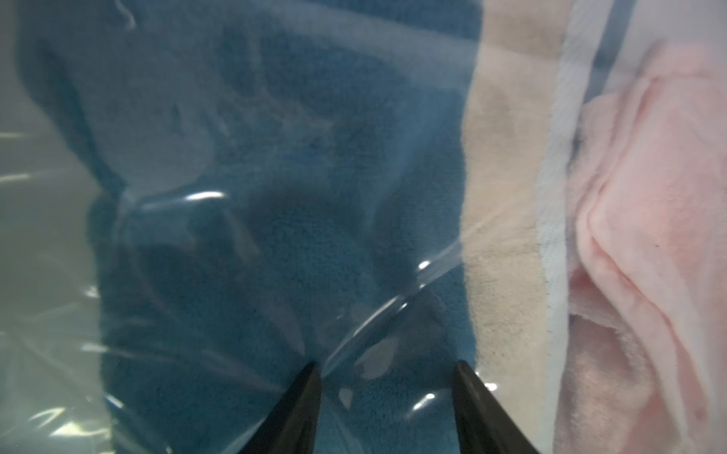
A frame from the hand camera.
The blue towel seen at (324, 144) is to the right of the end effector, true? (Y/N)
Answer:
N
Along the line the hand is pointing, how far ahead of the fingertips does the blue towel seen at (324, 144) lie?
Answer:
around 0.015m
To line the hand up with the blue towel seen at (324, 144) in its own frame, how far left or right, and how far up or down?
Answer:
left: 0.014m, up: 0.075m
